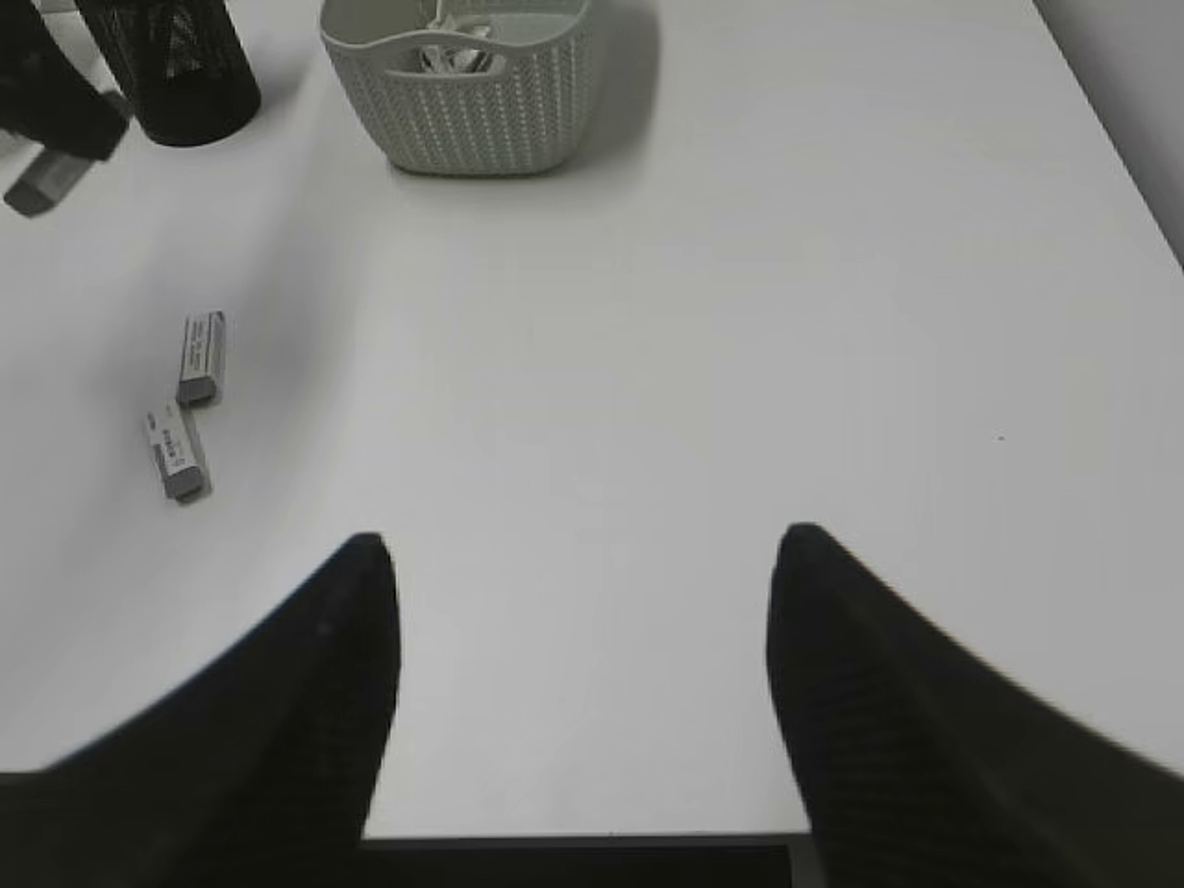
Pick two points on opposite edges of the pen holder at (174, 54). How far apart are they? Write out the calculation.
Real size ≈ 7.5 cm
Opposite edges: (118, 82), (235, 34)
Size in the image = √((235 - 118)² + (82 - 34)²) = 126 px
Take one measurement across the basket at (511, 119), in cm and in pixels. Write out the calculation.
Real size ≈ 13.7 cm
Opposite edges: (345, 87), (596, 87)
Size in the image = 596 - 345 = 251 px
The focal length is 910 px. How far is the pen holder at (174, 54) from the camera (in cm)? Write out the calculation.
Depth = focal length · real size / size in the image = 910 · 7.5 / 126 = 54.2 cm
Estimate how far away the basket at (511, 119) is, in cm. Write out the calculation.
Depth = focal length · real size / size in the image = 910 · 13.7 / 251 = 49.7 cm
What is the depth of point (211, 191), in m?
0.546
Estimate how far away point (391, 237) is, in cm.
50.5
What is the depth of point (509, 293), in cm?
47.0
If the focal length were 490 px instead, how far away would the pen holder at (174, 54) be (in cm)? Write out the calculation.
Depth = focal length · real size / size in the image = 490 · 7.5 / 126 = 29.2 cm
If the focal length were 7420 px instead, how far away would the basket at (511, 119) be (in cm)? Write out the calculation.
Depth = focal length · real size / size in the image = 7420 · 13.7 / 251 = 405.0 cm
